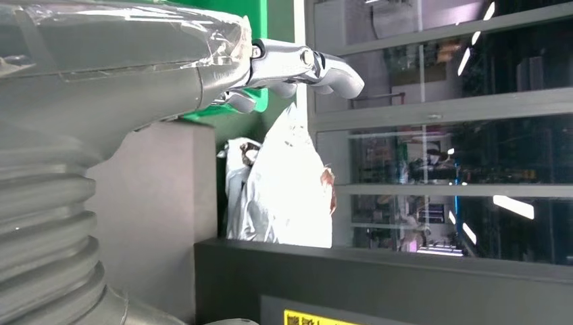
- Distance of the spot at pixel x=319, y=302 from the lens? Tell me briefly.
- About 10.6in from the camera.
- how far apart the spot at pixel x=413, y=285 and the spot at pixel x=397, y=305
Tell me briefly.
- Just about 0.9in.
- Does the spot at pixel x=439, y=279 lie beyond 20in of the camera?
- No.
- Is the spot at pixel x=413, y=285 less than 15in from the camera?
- Yes.
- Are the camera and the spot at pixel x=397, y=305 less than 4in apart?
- No.
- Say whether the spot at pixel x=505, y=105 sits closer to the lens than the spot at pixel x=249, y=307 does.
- No.
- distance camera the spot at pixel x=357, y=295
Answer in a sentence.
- The depth is 10.0in.
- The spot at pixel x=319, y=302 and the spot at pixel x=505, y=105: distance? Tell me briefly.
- roughly 84.4in
